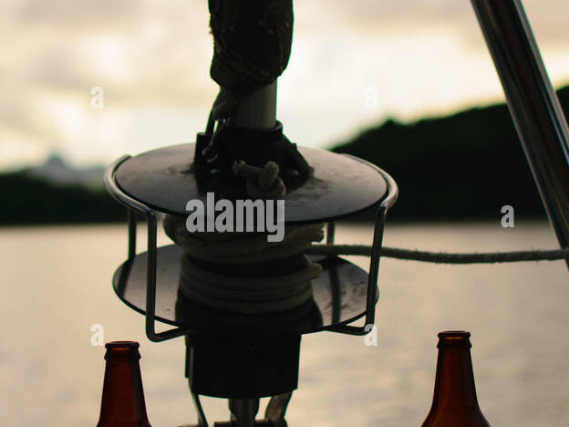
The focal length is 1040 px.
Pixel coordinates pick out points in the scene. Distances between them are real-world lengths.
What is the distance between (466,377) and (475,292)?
2456cm

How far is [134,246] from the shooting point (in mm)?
1113

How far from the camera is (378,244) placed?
1.02 metres

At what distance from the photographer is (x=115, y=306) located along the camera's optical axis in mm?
22129

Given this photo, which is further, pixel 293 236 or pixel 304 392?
pixel 304 392

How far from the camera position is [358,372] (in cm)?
1416

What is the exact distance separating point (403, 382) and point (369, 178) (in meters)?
12.5

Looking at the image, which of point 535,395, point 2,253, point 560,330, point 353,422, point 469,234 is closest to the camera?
point 353,422

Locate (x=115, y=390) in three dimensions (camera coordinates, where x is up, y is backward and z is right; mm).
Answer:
(-142, -822, -136)

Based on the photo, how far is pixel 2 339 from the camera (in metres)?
18.6

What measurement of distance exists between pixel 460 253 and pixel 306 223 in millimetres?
435

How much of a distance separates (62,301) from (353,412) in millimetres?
15550

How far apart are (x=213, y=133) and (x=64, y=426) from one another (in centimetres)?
1075

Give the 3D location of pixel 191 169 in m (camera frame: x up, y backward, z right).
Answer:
(0.04, -1.04, -0.09)

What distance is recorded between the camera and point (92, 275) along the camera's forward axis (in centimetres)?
3470

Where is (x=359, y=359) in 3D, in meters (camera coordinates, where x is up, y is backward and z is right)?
(-2.16, -15.41, 1.12)

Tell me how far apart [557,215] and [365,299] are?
0.35 metres

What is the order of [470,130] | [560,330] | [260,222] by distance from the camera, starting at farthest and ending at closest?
[470,130], [560,330], [260,222]

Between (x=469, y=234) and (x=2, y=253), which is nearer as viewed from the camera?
(x=469, y=234)

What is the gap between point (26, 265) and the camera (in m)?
41.8

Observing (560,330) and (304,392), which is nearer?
(304,392)

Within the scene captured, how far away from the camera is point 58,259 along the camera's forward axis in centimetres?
4550

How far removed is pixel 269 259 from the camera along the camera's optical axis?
993 millimetres
